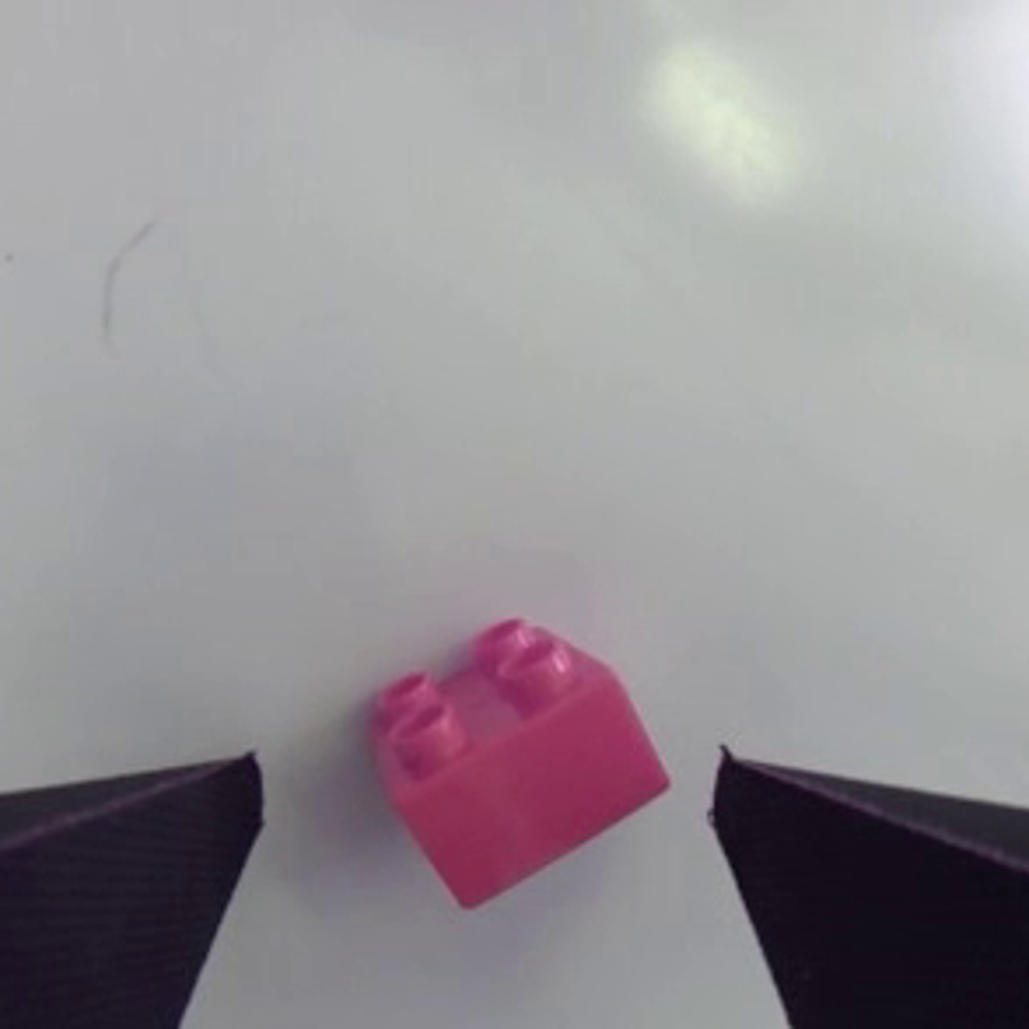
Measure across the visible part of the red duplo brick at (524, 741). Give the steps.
Real size: about 3.4 cm
Endpoints: (401, 816), (620, 684)
Apparent size = sqrt((620 - 401)^2 + (816 - 684)^2) = 256 px
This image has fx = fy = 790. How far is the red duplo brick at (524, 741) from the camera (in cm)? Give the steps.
Depth = focal length * real size / apparent size = 790 * 3.4 / 256 = 10.5 cm
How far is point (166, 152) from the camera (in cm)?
10.6
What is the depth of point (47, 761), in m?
0.113
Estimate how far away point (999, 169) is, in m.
0.145
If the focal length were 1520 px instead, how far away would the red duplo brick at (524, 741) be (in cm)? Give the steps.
Depth = focal length * real size / apparent size = 1520 * 3.4 / 256 = 20.2 cm
